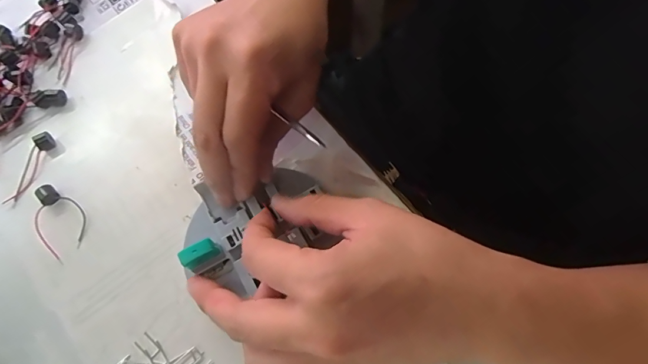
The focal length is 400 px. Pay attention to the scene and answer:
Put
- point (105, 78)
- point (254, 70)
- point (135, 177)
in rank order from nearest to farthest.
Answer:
point (254, 70) < point (135, 177) < point (105, 78)

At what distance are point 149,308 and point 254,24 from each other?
18.5 centimetres

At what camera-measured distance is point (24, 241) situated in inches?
10.67

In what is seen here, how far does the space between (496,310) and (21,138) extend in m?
0.34

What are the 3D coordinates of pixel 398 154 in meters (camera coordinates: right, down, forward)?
(0.077, -0.028, 0.410)

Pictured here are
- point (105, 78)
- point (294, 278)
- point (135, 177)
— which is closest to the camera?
point (294, 278)

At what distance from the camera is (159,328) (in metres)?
0.25

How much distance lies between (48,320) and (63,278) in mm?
26

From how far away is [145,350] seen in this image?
24.4 centimetres

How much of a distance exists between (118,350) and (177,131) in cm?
15.1

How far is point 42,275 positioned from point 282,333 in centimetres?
18.3

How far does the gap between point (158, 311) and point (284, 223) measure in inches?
3.86

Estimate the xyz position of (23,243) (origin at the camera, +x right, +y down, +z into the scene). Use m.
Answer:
(-0.203, 0.042, 0.270)

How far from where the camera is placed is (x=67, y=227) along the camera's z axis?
27.3cm

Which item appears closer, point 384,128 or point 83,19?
point 83,19

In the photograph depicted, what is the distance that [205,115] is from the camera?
21.6cm

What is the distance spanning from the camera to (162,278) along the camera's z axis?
0.26 meters

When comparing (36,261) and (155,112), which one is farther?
(155,112)

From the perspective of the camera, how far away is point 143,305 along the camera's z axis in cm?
25.5

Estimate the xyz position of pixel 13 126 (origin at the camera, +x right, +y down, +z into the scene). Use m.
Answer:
(-0.233, -0.042, 0.300)

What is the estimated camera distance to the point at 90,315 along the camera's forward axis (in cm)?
25.3

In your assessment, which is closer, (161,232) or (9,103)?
(161,232)

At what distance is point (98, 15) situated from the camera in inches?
13.40
